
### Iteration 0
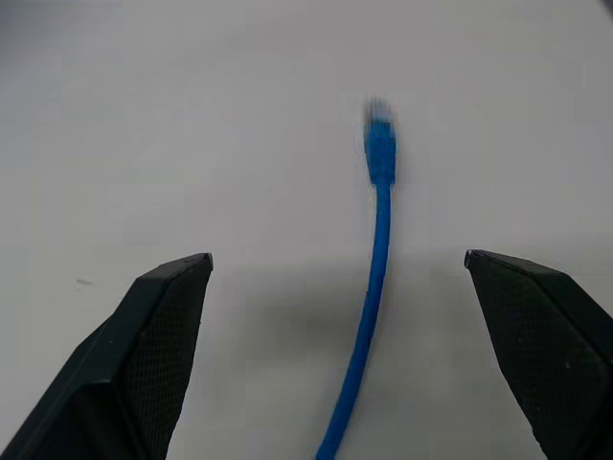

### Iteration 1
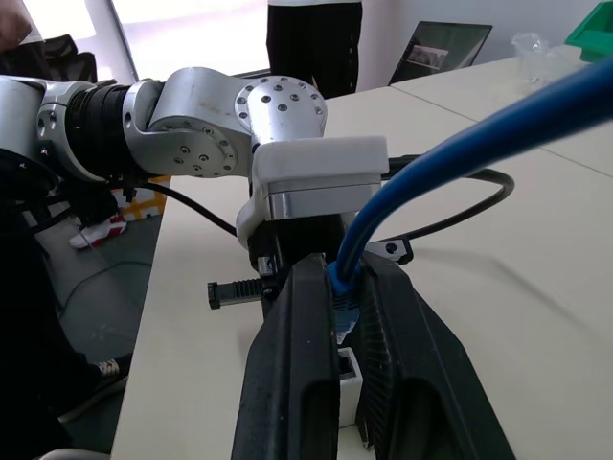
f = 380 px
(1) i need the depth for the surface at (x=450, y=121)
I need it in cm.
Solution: 48.0 centimeters
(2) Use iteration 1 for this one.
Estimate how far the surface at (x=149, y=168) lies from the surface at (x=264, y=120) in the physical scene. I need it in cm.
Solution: 8.8 centimeters
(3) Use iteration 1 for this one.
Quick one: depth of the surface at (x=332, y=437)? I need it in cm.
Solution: 6.1 centimeters
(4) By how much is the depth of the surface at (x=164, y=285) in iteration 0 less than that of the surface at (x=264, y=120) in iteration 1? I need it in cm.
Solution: 13.7 centimeters
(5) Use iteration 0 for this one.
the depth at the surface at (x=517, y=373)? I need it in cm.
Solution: 7.8 centimeters
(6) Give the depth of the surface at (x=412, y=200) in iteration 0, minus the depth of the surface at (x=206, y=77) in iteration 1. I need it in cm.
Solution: -7.4 centimeters
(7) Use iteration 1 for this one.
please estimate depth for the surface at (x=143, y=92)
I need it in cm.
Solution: 23.2 centimeters
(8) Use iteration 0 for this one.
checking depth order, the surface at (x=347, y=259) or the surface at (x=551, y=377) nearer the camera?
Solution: the surface at (x=551, y=377)
